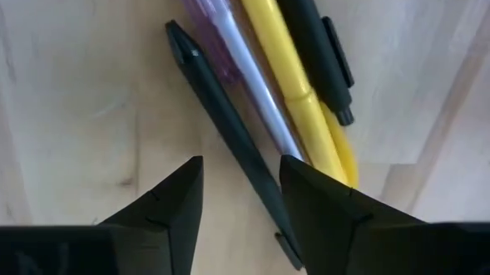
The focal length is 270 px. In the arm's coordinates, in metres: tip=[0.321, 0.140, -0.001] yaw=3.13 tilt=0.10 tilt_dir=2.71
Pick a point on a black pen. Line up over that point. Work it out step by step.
Black pen: pixel (232, 145)
Where the gripper would land: (247, 167)
Gap right in the picture ≈ -0.006 m
Gap up in the picture ≈ 0.011 m
Picture right, in the arm's axes = (cos(yaw), sin(yaw)) = (cos(3.13), sin(3.13)) = (-1.000, 0.012)
Picture up, in the arm's axes = (-sin(yaw), cos(yaw)) = (-0.012, -1.000)
Move = gap right × picture right + gap up × picture up = -0.006 × (-1.000, 0.012) + 0.011 × (-0.012, -1.000) = (0.006, -0.011) m
Target = tip + move = (0.321, 0.140) + (0.006, -0.011) = (0.327, 0.129) m
Length of the move = √(0.006² + (-0.011)²) = 0.013 m
Already lined up (within 0.02 m)? 0.013 < 0.02, so yes
